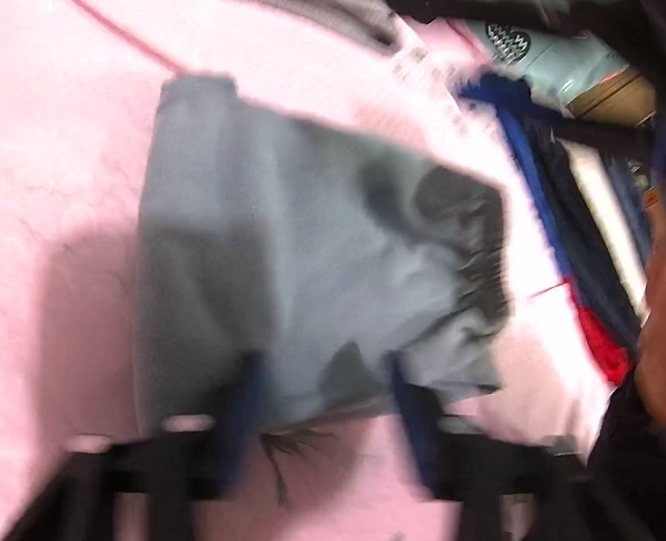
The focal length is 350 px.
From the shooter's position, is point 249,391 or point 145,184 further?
point 145,184

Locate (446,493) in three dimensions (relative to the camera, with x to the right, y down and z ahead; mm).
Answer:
(27, 52, 66)

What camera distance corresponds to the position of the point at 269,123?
0.526 ft

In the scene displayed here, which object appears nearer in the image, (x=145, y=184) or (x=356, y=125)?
(x=145, y=184)

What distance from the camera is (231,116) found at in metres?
0.153

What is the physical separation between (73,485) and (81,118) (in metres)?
0.163

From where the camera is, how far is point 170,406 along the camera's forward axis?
0.334ft

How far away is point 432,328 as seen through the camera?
7.16 inches

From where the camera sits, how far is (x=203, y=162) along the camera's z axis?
0.457ft

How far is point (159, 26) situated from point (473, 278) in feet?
0.909

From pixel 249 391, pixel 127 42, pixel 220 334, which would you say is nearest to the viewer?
pixel 249 391

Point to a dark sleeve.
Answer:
(646, 454)

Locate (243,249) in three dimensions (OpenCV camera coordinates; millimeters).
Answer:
(-36, -9, 137)

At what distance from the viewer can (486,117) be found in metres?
0.506

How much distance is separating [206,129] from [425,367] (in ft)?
0.523

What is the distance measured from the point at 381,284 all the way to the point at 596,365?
468 millimetres

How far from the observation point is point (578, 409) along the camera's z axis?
304 mm

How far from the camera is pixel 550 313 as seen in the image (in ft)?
1.202
